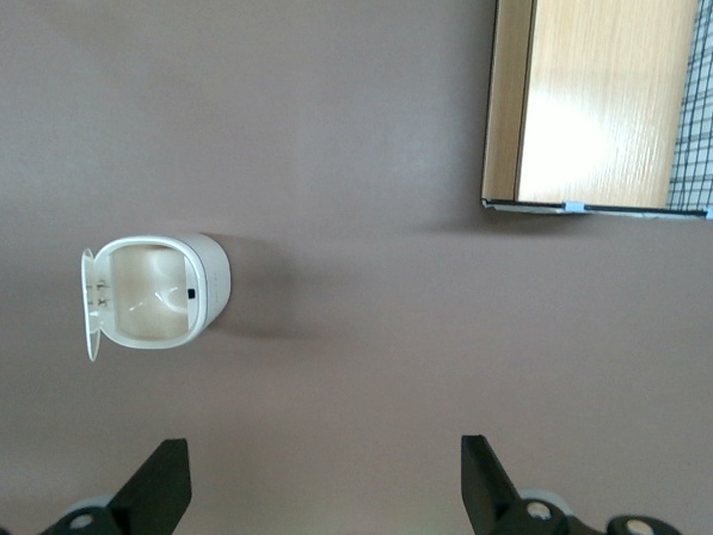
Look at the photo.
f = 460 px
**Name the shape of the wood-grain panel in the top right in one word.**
Rectangular

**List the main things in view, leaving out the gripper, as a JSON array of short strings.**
["white container with a hinged lid", "light wood-grain panel", "black-and-white grid-patterned surface", "plain greyish-brown surface"]

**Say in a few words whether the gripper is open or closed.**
Open, with fingers apart

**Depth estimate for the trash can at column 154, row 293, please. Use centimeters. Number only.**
53.9

